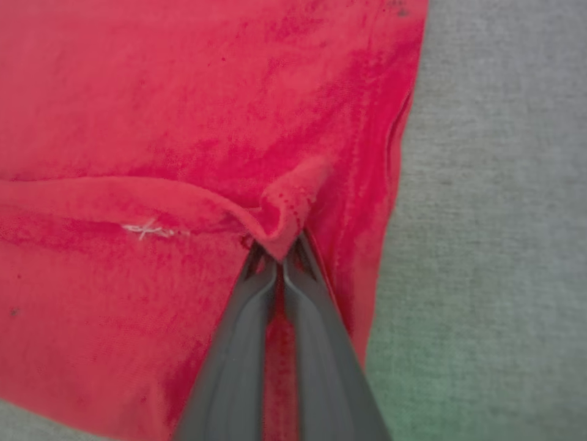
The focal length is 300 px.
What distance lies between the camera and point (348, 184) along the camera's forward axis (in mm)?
106

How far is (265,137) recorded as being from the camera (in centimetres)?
11.3

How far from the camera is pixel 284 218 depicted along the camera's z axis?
9.3cm

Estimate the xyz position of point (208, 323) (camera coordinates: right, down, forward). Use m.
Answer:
(-0.029, 0.035, 0.100)

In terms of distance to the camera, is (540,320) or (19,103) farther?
(19,103)

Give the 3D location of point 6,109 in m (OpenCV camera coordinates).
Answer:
(-0.135, -0.052, 0.128)

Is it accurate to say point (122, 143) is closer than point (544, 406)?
No

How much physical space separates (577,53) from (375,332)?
0.423ft

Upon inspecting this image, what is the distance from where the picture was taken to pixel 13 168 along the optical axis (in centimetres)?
12.0

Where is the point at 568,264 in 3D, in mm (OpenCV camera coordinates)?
(86, 14, 96)

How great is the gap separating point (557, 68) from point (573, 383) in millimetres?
108

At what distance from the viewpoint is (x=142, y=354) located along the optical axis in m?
0.101

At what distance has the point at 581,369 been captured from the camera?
9.0 centimetres

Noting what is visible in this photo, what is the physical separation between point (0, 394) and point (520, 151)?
210 mm

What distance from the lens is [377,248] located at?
101 mm

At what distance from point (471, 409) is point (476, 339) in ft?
0.067

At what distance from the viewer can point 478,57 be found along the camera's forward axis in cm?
11.5

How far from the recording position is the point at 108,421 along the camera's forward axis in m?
0.097

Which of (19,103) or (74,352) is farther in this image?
(19,103)

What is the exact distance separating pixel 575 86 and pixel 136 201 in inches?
6.55

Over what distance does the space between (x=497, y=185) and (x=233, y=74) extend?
106mm
